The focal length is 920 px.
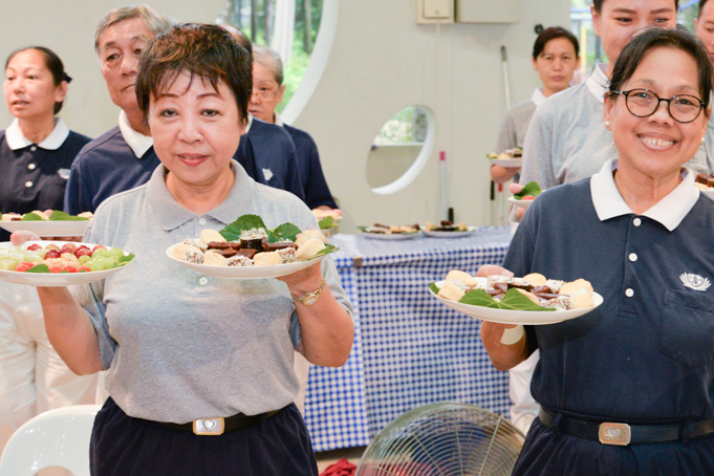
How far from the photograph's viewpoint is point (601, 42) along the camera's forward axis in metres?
2.15

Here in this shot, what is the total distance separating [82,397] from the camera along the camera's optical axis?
328cm

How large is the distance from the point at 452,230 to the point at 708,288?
284cm

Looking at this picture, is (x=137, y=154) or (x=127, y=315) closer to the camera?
(x=127, y=315)

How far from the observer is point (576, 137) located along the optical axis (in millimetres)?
2180

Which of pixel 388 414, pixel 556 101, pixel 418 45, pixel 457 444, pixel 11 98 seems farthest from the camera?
pixel 418 45

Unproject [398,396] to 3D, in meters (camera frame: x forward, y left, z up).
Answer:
(3.94, -0.18, -0.68)

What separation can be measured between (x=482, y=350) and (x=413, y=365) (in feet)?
1.03

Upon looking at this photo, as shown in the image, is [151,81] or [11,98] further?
[11,98]

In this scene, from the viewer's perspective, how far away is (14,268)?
4.88ft

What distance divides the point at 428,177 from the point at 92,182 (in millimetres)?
3719

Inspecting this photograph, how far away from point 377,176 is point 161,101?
5256 mm

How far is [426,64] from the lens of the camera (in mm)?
5780

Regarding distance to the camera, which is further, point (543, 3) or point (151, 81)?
point (543, 3)

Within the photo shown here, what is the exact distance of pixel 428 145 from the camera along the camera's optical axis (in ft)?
19.4

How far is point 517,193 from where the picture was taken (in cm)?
234

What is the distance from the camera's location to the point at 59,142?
10.7 ft

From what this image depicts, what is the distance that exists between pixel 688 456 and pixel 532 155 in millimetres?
965

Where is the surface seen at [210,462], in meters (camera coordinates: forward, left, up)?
(1.57, 0.25, -0.38)

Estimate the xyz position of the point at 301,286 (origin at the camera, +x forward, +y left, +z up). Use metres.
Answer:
(1.51, 0.09, -0.08)

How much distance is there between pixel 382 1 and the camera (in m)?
5.68

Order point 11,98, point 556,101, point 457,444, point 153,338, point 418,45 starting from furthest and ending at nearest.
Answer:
point 418,45, point 11,98, point 457,444, point 556,101, point 153,338

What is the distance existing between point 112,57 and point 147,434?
3.57 feet
